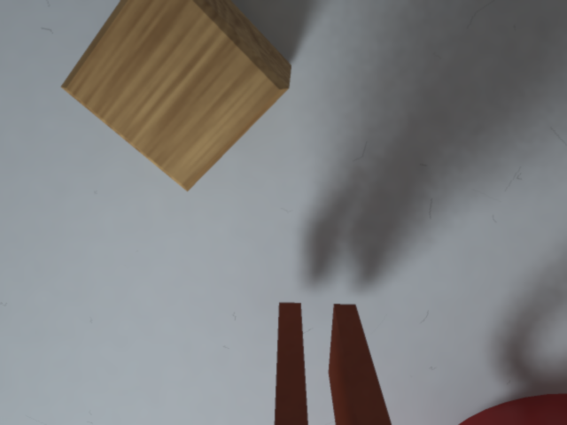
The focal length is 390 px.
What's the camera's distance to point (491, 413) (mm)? 151 millimeters
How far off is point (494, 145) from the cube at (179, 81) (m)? 0.081 meters
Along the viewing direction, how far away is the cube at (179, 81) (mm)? 69 millimeters
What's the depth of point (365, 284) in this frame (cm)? 12.7 centimeters
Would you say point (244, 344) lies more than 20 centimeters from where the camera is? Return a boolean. false
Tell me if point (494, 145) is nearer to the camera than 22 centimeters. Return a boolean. true
